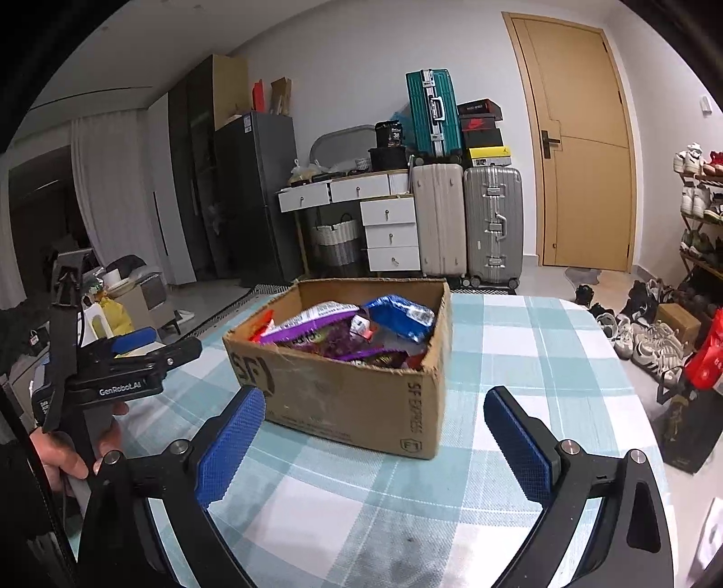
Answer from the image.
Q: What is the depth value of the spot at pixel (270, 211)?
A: About 1855 mm
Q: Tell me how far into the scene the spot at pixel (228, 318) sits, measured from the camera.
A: About 1712 mm
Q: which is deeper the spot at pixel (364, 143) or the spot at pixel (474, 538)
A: The spot at pixel (364, 143)
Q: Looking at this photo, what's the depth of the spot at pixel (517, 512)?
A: About 146 mm
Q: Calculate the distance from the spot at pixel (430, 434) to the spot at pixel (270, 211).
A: About 2035 mm
